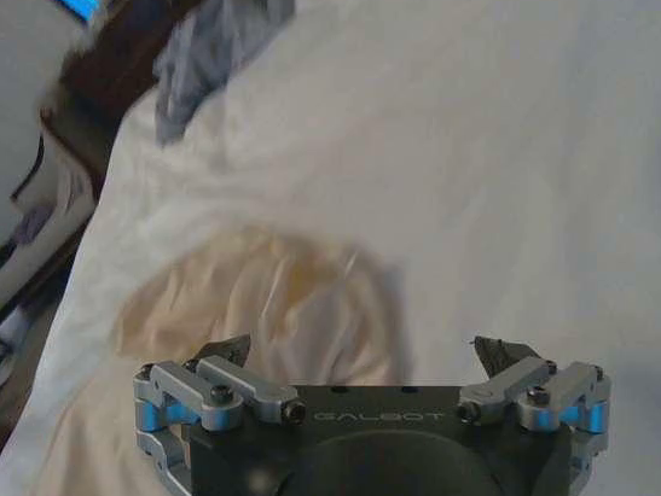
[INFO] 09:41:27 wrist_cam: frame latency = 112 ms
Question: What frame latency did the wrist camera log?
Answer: The logged frame latency was 112 ms.

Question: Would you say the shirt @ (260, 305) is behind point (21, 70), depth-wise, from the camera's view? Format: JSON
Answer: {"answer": false}

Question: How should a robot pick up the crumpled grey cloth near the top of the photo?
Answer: Pinch a fold and lift gently.

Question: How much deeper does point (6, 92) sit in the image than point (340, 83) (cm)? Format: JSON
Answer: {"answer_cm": 248}

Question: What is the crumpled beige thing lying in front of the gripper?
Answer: It is a piece of soft fabric, possibly a garment.

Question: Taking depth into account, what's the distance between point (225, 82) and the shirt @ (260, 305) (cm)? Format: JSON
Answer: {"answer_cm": 79}

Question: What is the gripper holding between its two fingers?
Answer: The gripper isn't holding anything between its fingers.

